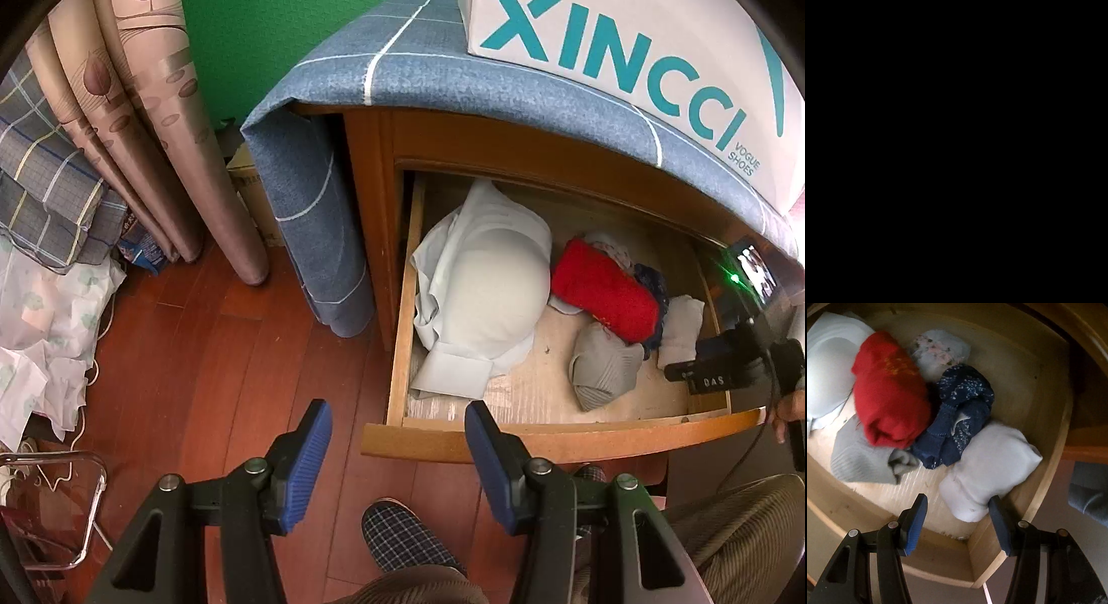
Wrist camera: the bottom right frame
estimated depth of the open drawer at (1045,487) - 0.09 m.
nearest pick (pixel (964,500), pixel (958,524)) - Pixel (964,500).
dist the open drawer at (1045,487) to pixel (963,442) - 0.07 m.
